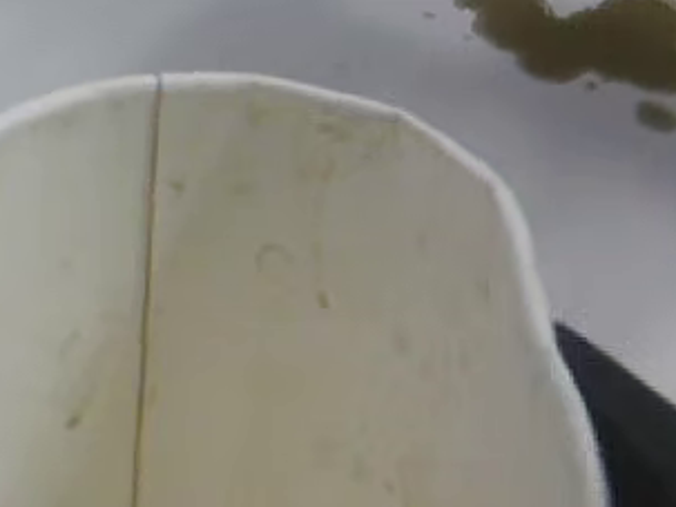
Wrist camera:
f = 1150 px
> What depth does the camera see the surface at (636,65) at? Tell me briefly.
The depth is 11.6 in.
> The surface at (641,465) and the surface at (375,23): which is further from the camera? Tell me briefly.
The surface at (375,23) is the more distant one.
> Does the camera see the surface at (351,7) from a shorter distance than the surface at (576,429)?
No.
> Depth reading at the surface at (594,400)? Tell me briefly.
That's 4.2 in.
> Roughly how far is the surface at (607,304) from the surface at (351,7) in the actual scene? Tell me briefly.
Looks like 3.8 in.
